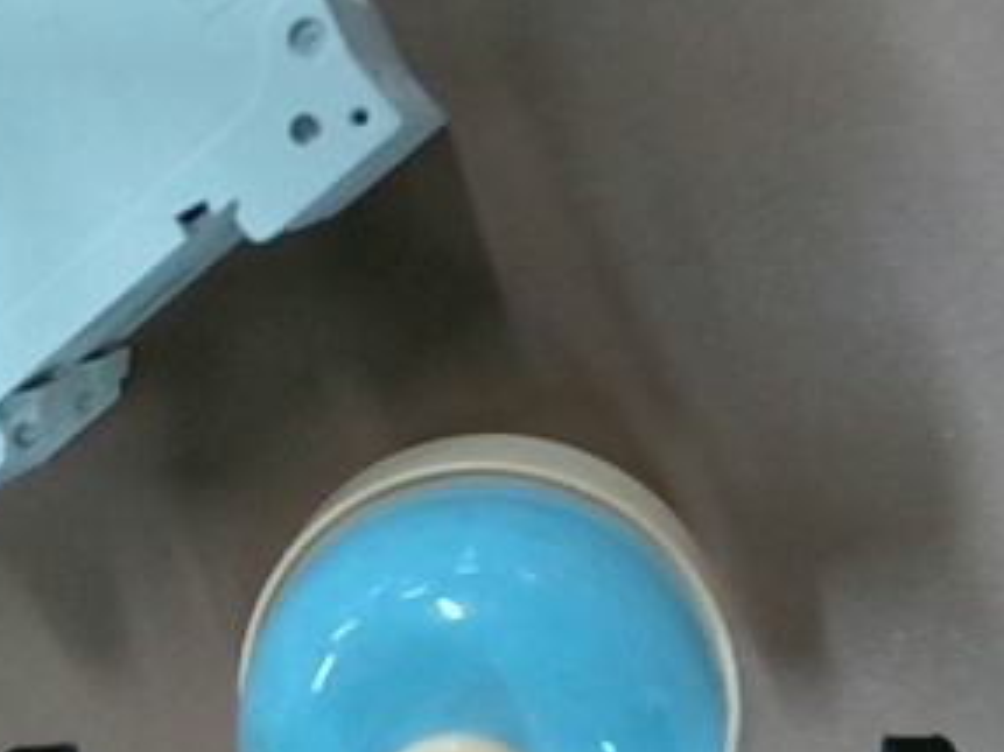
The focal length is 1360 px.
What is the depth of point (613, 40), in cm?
17.2
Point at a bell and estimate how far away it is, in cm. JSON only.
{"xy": [488, 708], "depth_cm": 14.4}
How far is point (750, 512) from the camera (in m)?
0.178
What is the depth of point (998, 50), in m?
0.170
